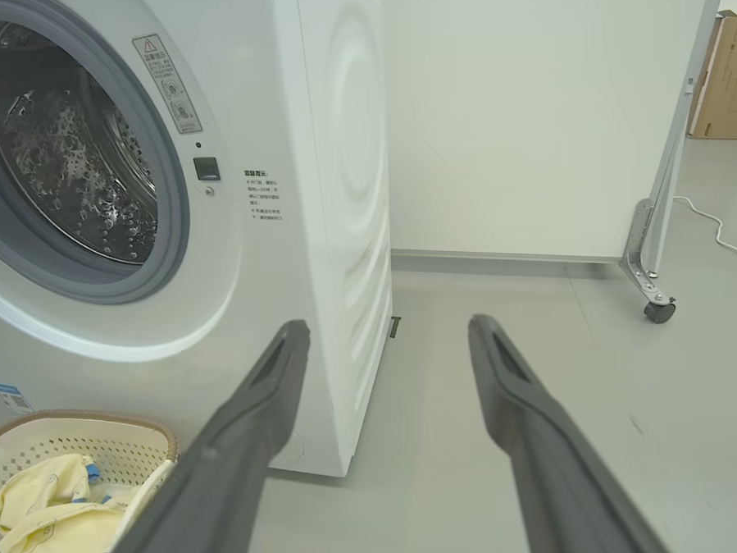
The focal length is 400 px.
Prompt: Depth of the surface at (x=59, y=84) minus depth of the surface at (x=262, y=95)?
Response: roughly 24.4 cm

Prompt: How far into the scene is the castor at (x=660, y=310), counting from the camera?
Response: roughly 87.0 cm

Prompt: Does the surface at (x=482, y=150) lie farther from the camera than the surface at (x=409, y=272)? (Y/N)
Response: N

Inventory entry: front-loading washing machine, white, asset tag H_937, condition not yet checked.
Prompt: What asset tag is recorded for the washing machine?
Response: The washing machine's asset tag is H_937.

Prompt: Camera-to-surface at (x=562, y=64) range?
Response: roughly 82.3 cm

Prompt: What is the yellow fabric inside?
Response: A beige laundry basket

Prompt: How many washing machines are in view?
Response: There is one washing machine in view.

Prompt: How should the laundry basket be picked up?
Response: Grip its rim and keep it level

